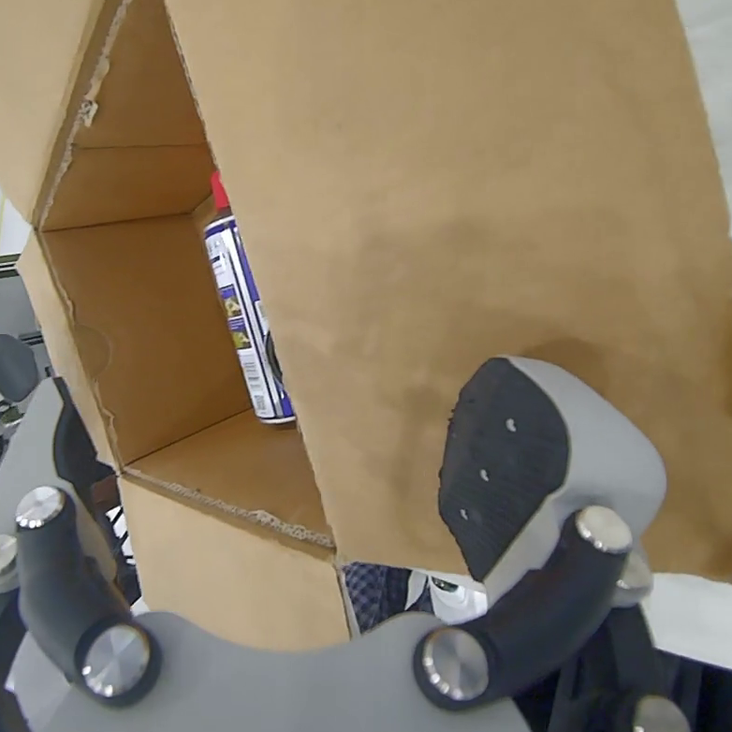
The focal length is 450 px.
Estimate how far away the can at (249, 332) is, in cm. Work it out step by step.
Actual size ≈ 16.0 cm
Opposite edges: (216, 220), (277, 424)
Size in the image = sqrt((277 - 216)^2 + (424 - 220)^2) = 213 px
Distance from the camera = focal length * actual size / size in the image = 450 * 16.0 / 213 = 33.8 cm
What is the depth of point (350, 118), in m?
0.120
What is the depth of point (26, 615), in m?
0.066
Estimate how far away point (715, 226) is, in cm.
8.4
